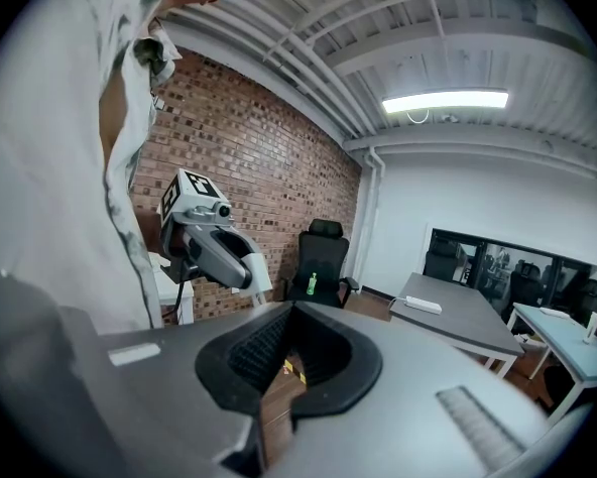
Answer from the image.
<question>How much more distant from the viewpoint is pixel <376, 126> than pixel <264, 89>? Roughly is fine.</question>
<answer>0.9 m.</answer>
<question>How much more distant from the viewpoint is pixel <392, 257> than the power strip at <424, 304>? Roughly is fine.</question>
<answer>1.5 m.</answer>
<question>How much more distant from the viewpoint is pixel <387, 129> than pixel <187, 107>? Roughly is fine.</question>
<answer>1.2 m.</answer>
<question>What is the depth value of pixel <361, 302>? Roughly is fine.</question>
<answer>2.2 m.</answer>
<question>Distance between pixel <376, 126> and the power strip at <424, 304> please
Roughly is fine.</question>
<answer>2.6 m.</answer>
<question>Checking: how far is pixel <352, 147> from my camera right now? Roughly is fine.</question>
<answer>2.0 m.</answer>
